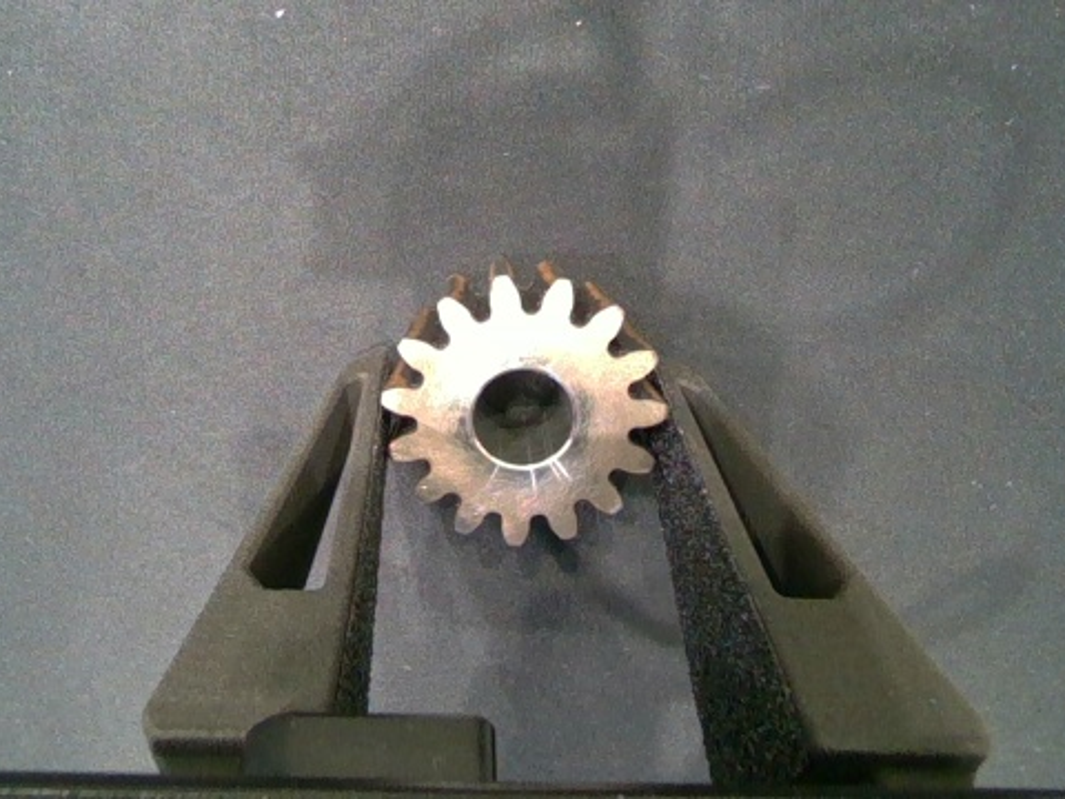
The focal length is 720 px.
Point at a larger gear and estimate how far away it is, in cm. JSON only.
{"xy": [526, 411], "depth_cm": 12.1}
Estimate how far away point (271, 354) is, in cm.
13.4
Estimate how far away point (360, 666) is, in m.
0.08
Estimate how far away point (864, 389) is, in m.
0.13
